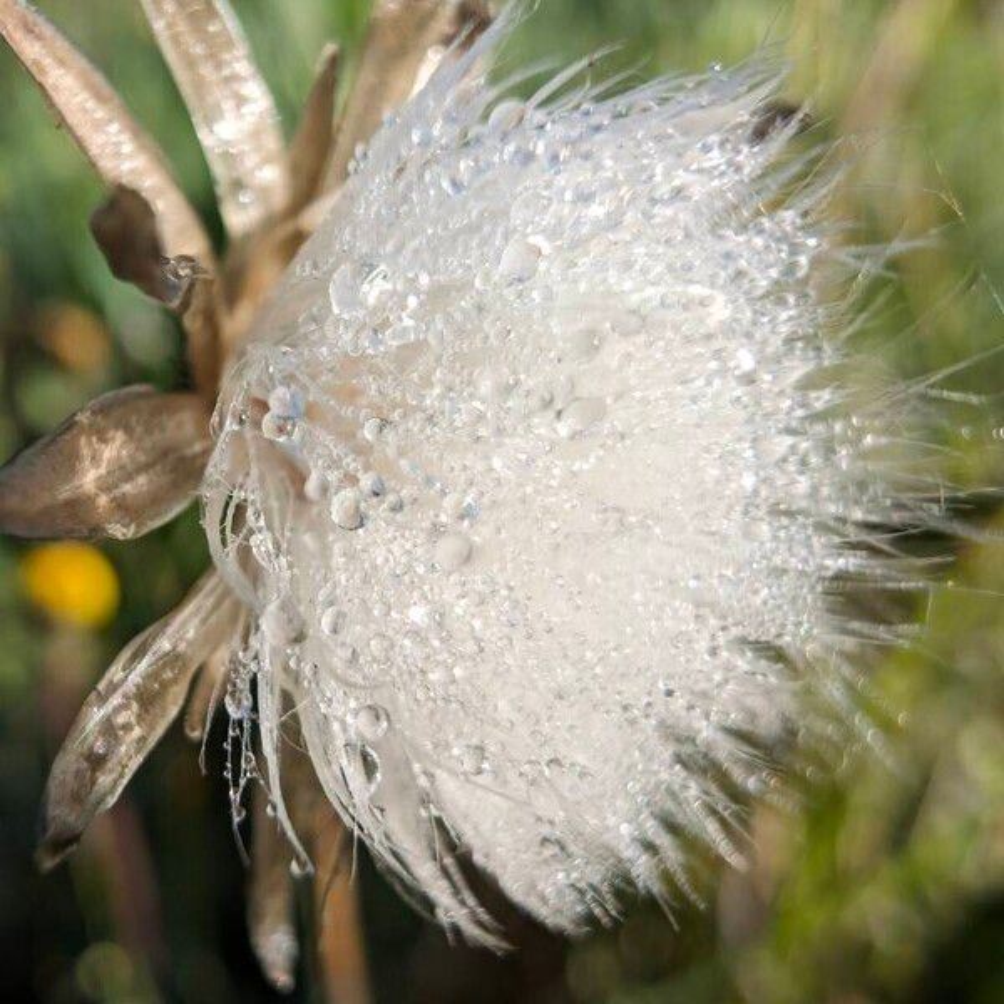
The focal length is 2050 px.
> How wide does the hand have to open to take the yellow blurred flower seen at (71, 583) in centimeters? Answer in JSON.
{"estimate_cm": 1.2}
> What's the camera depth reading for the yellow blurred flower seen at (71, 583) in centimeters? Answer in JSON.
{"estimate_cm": 23.1}
